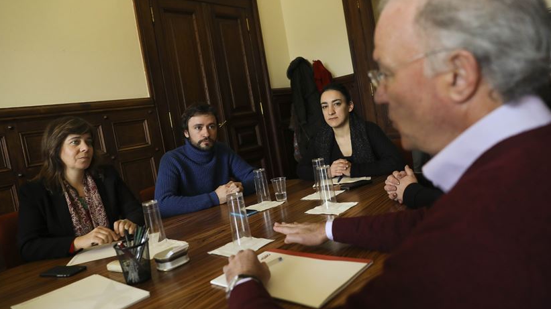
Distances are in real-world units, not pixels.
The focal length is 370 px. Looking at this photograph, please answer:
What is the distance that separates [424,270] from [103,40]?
3.39 meters

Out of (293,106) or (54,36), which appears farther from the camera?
(293,106)

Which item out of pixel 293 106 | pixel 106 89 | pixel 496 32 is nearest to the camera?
pixel 496 32

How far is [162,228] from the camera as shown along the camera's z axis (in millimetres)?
1349

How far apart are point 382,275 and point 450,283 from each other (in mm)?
89

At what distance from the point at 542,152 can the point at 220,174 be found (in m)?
2.20

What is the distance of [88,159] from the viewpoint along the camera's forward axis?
6.66 feet

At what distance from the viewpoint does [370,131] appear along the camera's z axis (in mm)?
2519

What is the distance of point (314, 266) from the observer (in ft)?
3.00

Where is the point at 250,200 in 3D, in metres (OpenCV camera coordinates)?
(-0.13, 0.25, 1.99)

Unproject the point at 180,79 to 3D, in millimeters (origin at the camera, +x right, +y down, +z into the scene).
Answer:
(-951, -756, 3711)

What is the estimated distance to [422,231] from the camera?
20.9 inches

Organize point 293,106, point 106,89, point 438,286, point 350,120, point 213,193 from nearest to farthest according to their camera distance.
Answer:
point 438,286 → point 213,193 → point 350,120 → point 106,89 → point 293,106

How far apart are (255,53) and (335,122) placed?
2.22 metres

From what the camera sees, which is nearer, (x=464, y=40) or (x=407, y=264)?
(x=407, y=264)

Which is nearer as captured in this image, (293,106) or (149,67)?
(149,67)

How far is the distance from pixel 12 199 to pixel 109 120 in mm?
917

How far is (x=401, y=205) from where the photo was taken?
1.35 m

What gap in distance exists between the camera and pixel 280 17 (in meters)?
4.90

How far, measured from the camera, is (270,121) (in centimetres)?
452

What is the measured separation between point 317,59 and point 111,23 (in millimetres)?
2405

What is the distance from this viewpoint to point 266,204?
68.8 inches

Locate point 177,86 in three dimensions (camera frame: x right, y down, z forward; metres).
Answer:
(-0.98, -0.68, 3.68)
